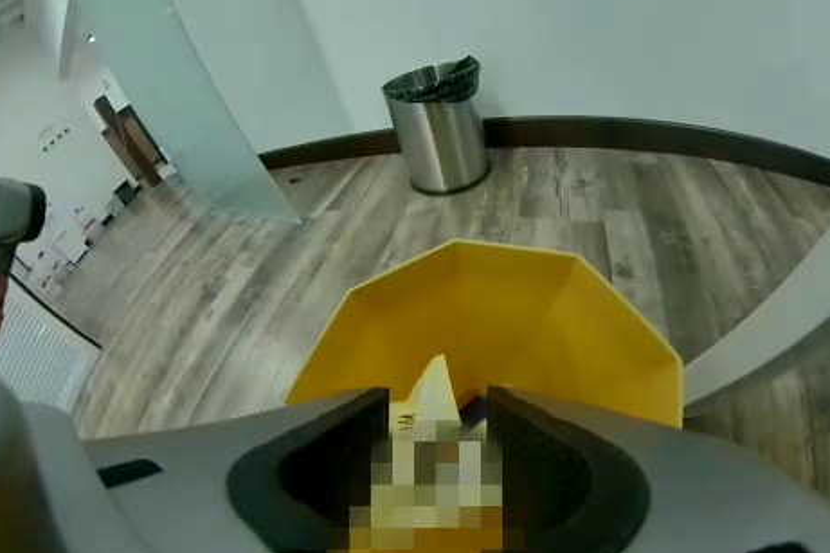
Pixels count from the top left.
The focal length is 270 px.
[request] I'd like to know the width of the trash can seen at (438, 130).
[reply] I'd estimate 21.1cm.
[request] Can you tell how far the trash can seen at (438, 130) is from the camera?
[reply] I'd say 59.8cm.
